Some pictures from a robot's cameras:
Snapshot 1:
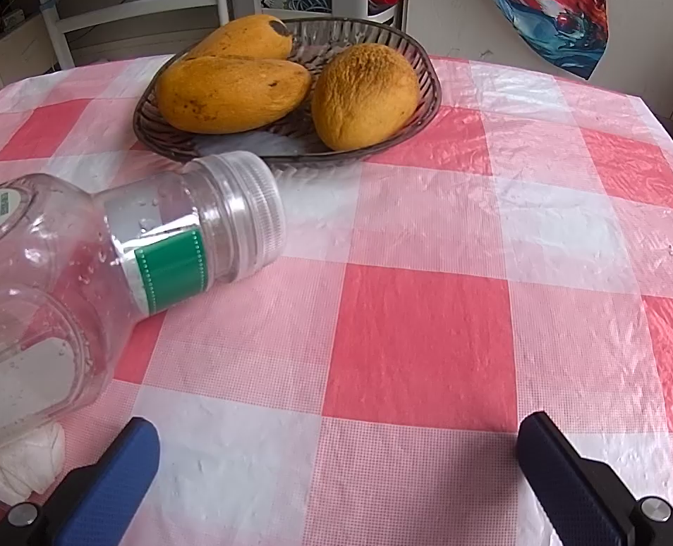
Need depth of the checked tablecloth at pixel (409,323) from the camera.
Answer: 0.116 meters
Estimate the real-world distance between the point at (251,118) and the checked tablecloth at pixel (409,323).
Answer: 0.110 meters
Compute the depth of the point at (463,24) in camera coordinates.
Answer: 0.878 meters
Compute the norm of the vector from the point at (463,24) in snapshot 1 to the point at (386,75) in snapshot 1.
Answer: 0.929 meters
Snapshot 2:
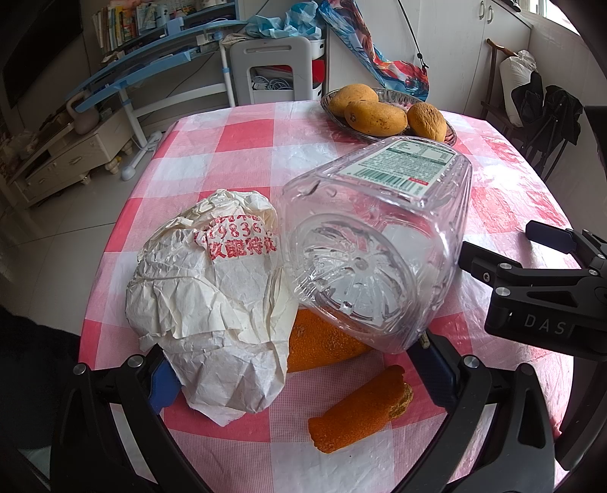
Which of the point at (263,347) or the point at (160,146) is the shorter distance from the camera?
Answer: the point at (263,347)
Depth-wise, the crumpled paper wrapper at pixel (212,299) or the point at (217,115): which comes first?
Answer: the crumpled paper wrapper at pixel (212,299)
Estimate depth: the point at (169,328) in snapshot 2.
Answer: 0.074 meters
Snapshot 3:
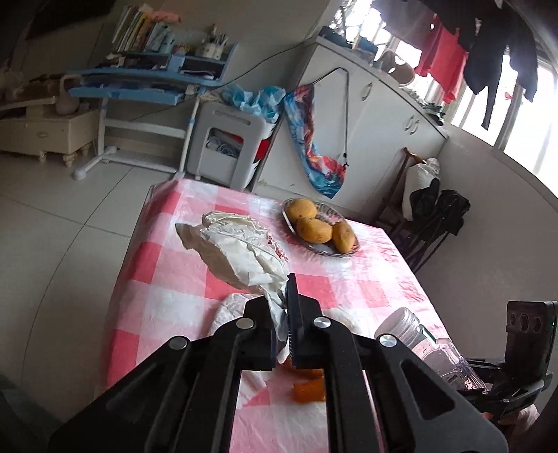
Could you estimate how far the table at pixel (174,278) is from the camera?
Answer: 0.202 meters
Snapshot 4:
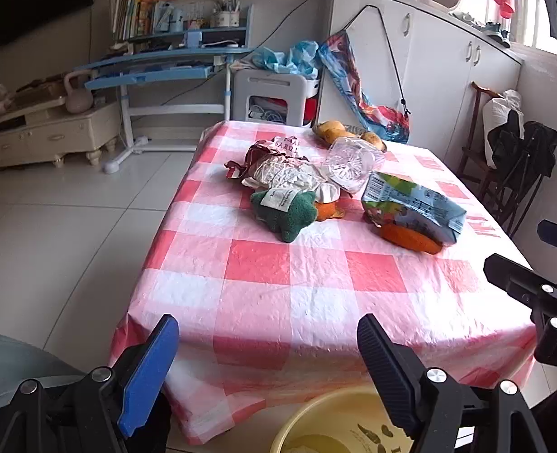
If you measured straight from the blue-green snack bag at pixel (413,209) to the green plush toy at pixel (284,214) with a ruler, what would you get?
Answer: 0.144 meters
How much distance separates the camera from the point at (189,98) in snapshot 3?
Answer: 0.767 meters
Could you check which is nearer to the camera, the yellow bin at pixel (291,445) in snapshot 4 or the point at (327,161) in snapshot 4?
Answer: the point at (327,161) in snapshot 4
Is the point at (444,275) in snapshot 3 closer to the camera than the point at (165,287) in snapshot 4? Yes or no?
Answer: no
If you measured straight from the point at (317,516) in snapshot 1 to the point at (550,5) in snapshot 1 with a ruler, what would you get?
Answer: 1.047 meters
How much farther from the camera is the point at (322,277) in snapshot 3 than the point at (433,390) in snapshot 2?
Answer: 0.228 meters
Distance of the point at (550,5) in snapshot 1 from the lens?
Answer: 0.741 meters
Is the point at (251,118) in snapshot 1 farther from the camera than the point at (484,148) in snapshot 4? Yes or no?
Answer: no
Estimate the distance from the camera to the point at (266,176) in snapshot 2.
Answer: 0.178 meters
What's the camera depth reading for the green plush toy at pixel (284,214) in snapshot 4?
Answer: 0.277 meters
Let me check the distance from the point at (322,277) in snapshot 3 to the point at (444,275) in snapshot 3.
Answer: 1.323 meters
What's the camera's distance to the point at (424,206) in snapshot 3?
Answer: 1.017 meters
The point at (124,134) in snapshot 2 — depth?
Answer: 0.931 meters
